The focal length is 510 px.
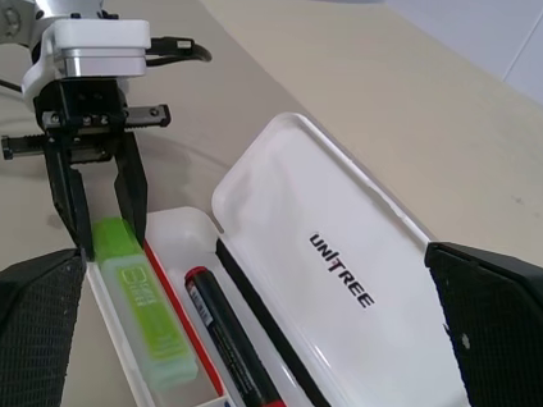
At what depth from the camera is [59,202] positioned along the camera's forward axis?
0.282 meters

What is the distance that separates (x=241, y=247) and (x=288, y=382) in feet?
0.294

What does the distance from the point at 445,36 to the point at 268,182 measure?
0.577 m

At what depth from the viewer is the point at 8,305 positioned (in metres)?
0.066

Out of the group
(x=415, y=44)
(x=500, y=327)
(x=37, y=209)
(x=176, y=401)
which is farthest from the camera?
(x=415, y=44)

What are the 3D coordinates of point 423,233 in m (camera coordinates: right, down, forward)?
(0.075, 0.015, 0.260)

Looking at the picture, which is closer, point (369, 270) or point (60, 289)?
point (60, 289)

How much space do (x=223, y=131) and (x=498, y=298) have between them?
0.395 meters

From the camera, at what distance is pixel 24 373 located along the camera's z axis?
2.65 inches

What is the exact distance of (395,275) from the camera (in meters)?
0.263

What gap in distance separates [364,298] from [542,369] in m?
0.200

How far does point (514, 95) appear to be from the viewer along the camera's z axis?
696 mm

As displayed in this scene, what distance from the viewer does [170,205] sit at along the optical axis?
1.216 feet

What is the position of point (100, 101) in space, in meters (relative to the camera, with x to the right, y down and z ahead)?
(-0.100, -0.059, 0.287)

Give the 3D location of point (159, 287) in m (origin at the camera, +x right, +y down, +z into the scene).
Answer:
(-0.065, 0.049, 0.287)

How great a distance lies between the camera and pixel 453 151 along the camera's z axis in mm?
546

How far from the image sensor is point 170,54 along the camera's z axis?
0.279 metres

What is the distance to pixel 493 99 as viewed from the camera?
26.57 inches

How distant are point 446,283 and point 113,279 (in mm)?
221

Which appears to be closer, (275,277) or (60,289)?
(60,289)

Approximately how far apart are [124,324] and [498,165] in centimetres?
43.4

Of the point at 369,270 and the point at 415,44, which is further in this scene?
the point at 415,44

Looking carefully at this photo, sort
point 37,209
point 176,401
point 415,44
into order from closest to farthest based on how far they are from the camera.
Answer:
1. point 176,401
2. point 37,209
3. point 415,44
